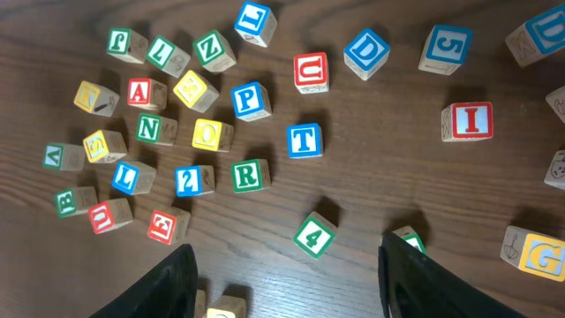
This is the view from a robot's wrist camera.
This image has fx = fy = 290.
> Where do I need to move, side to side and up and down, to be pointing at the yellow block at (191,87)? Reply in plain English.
Lining the jaws up with the yellow block at (191,87) requires a translation of 9.4 centimetres left and 1.3 centimetres up.
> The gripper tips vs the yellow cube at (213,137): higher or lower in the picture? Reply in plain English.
The gripper tips are lower in the picture.
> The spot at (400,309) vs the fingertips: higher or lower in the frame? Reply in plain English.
In the frame, the spot at (400,309) appears lower than the fingertips.
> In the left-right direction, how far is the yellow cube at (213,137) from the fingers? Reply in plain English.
Lining my fingers up with the yellow cube at (213,137) takes a sideways move of 6.9 centimetres left.
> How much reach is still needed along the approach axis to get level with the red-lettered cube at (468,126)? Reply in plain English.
To be level with the red-lettered cube at (468,126), the gripper must still advance 15.2 centimetres.
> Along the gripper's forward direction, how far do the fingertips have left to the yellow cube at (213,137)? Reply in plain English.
The along-axis distance from the fingertips to the yellow cube at (213,137) works out to 20.1 centimetres.
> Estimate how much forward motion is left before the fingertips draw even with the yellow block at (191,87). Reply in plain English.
The yellow block at (191,87) lies ahead of the gripper tips, along the gripper axis, by 23.0 centimetres.
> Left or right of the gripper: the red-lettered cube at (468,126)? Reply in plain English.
The red-lettered cube at (468,126) lies to the gripper's right.
